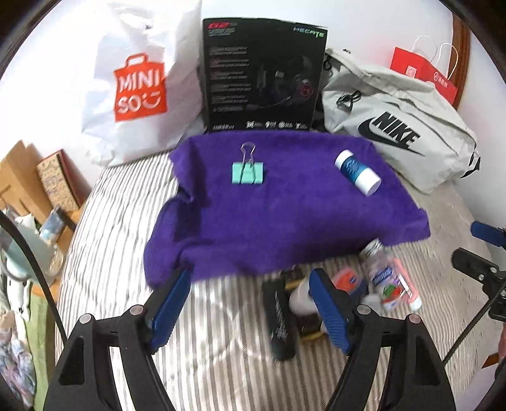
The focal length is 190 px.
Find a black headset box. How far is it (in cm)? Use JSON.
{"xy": [262, 66], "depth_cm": 25.0}
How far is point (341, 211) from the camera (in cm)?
23.9
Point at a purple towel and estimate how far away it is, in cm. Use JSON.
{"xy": [306, 214], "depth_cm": 23.4}
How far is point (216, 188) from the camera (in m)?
0.253
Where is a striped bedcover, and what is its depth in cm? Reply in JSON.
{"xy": [215, 363], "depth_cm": 13.8}
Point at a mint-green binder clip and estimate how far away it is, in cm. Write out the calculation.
Position in the image: (245, 173)
Edge pixels: (233, 162), (262, 162)
Apparent size = 262 − 233 = 29 px
True size ≈ 4.0 cm
Distance from the camera = focal length × true size / apparent size = 190 × 4.0 / 29 = 26.2 cm
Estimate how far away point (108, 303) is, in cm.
16.2
